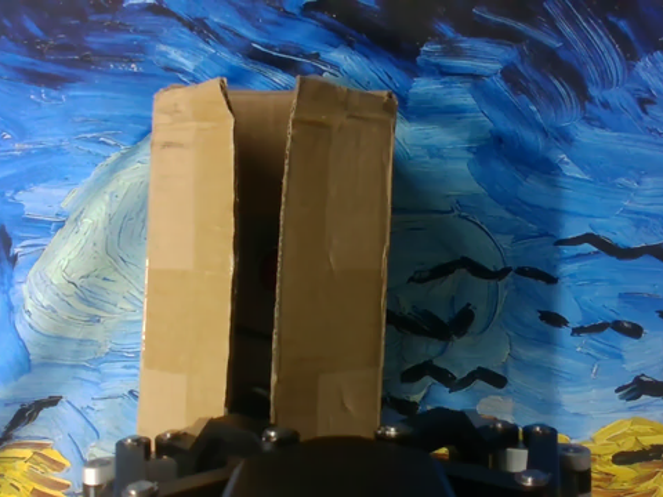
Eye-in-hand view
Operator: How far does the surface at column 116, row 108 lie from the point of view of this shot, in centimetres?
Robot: 41.5 cm
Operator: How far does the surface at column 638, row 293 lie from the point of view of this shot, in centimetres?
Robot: 41.6 cm
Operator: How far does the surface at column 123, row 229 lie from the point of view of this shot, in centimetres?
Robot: 40.2 cm
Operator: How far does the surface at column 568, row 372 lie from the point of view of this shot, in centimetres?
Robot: 41.7 cm
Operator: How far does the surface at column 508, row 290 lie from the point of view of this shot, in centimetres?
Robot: 41.5 cm
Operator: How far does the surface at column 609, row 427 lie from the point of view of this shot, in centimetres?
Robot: 41.7 cm
